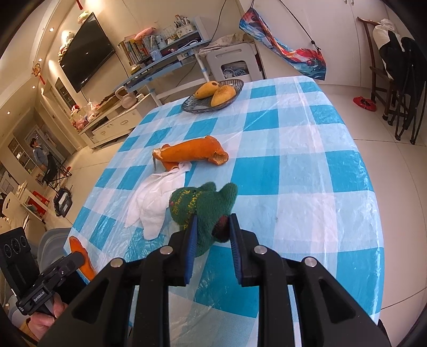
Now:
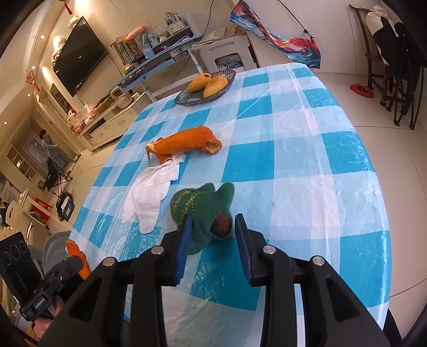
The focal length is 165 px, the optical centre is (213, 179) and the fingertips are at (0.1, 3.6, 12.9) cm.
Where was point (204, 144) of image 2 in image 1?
[211, 155]
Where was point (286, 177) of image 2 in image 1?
[290, 193]
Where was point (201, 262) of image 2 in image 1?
[206, 270]
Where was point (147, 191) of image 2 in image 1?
[152, 198]
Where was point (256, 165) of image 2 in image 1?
[261, 180]
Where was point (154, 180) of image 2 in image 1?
[160, 188]
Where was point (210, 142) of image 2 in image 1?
[218, 153]
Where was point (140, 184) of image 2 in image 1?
[146, 189]
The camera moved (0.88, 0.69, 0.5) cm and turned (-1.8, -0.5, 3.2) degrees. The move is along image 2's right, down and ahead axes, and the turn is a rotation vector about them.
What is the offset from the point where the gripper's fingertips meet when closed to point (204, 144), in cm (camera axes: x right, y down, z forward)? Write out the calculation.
In image 1: (211, 155)
Lens distortion: small
With the camera's turn undone = (211, 155) rotated by (1.8, 0.5, -3.2) degrees = (211, 150)
Shift in x = 211 - 204 = 7 px, too small to triangulate
Depth ≈ 20.0 cm
Right of the camera = (x - centre x) * depth / focal length = (204 - 213) * 20.0 / 165 = -1.1 cm
Down from the camera = (y - centre y) * depth / focal length = (144 - 179) * 20.0 / 165 = -4.2 cm
Offset = (right, down, depth) - fingertips = (-1.1, -4.2, 20.0) - (0.1, 3.6, 12.9) = (-1.2, -7.8, 7.1) cm
Would the fingertips close on that exact spot? no
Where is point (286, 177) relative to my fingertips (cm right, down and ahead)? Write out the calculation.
In image 1: (290, 193)
Lens distortion: small
With the camera's turn undone = (290, 193) rotated by (1.8, 0.5, -3.2) degrees = (292, 183)
Shift in x = 292 - 286 = 6 px, too small to triangulate
Depth ≈ 14.1 cm
Right of the camera ≈ 6.8 cm
Down from the camera ≈ -0.2 cm
Offset = (right, down, depth) - fingertips = (6.8, -0.2, 14.1) - (0.1, 3.6, 12.9) = (6.7, -3.8, 1.2) cm
Would the fingertips close on that exact spot? no
